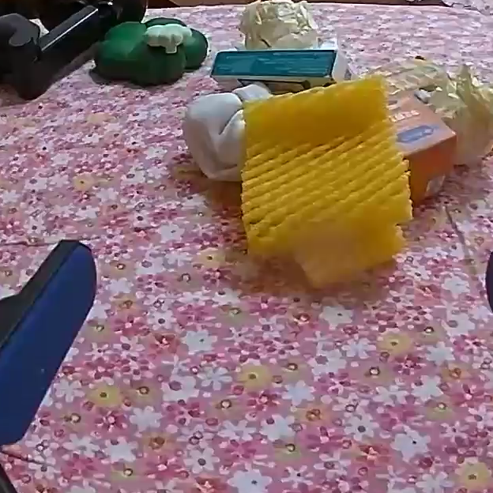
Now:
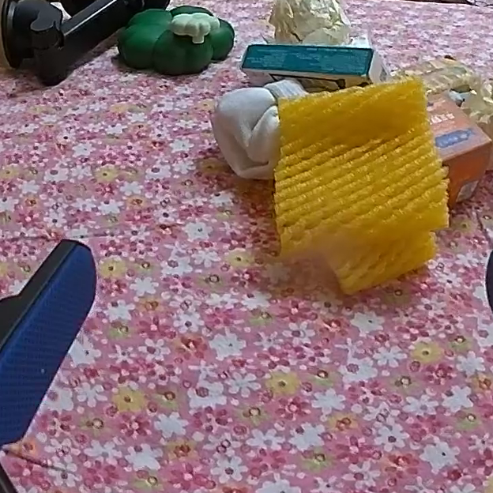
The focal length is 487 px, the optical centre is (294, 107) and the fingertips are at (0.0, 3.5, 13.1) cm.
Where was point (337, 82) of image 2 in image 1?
[302, 84]
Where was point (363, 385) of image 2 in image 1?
[333, 376]
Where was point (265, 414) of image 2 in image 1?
[236, 406]
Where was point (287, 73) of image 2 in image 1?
[254, 78]
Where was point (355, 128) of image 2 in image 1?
[318, 127]
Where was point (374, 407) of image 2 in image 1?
[343, 397]
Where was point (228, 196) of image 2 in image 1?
[200, 199]
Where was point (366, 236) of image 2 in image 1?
[330, 231]
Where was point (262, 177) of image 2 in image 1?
[232, 179]
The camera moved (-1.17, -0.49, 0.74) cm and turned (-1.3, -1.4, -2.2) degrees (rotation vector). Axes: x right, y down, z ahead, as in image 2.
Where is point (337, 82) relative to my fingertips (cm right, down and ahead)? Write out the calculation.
Same point in image 1: (302, 84)
Lens distortion: small
Without the rotation = (302, 84) rotated by (1.3, 1.4, 2.2) degrees = (315, 73)
Parallax in x = 315 − 337 = -22 px
Pixels from centre = 315 − 294 = 21 px
Depth = (focal length × move right − pixels from centre × move ahead) / parallax = (487 × (-1.17) − 21 × 0.74) / (-22) = (-569.79 − 15.54) / (-22) = -585.33 / (-22) = 26.6 cm
Right of the camera = (x − centre x) × depth / focal length = (337 − 294) × 26.6 / 487 = 2.3 cm
Down from the camera = (y − centre y) × depth / focal length = (82 − 107) × 26.6 / 487 = -1.4 cm
From the fingertips = (right, down, depth) − fingertips = (2.3, -1.4, 26.6) − (0.0, 3.5, 13.1) = (2.3, -4.9, 13.5) cm
Would closing now pinch that exact spot? no
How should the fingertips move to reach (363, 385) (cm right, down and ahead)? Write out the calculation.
Same point in image 1: (333, 376)
Lens distortion: too large to triangulate
Estimated depth ≈ 17.0 cm
Right of the camera ≈ 2.8 cm
Down from the camera ≈ 11.0 cm
From the fingertips = (right, down, depth) − fingertips = (2.8, 11.0, 17.0) − (0.0, 3.5, 13.1) = (2.8, 7.5, 3.9) cm
Would closing now pinch that exact spot? no
